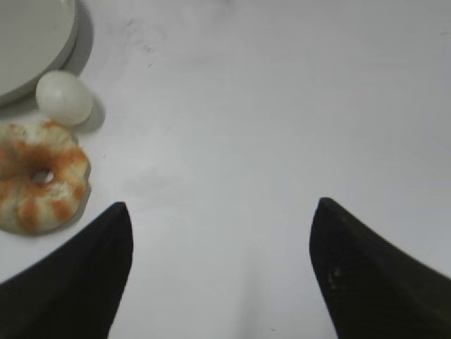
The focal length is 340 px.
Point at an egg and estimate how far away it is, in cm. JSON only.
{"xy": [65, 99], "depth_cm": 31.3}
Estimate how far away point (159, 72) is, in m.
0.367
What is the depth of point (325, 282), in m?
0.109
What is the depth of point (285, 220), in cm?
30.8
